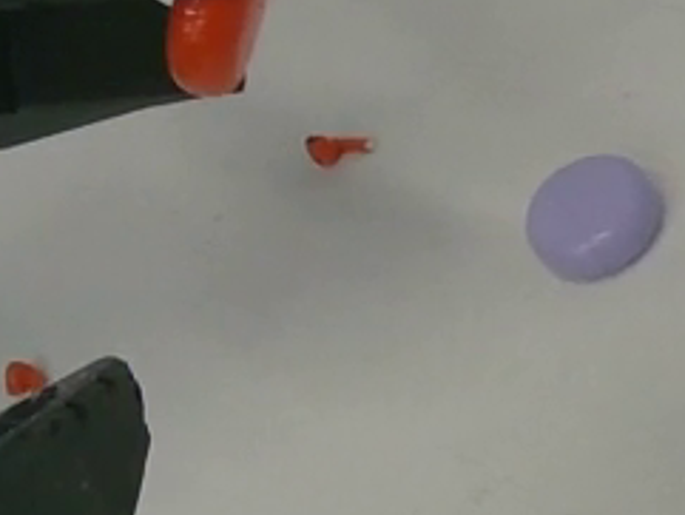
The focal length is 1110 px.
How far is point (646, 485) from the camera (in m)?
0.345
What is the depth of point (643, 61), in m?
0.461
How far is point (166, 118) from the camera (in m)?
0.612
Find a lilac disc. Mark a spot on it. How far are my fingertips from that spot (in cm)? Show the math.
Where the fingertips would meet: pixel (468, 384), depth ≈ 14.9 cm
Lilac disc: pixel (598, 209), depth ≈ 39.8 cm
Ahead = object depth - fingertip depth = 39.8 - 14.9 = 24.9 cm
Right of the fingertips ≈ 4.4 cm
Down from the fingertips ≈ -3.3 cm
Total distance = √(ahead² + right² + down²) = √(24.9² + 4.4² + (-3.3)²) = 25.5 cm
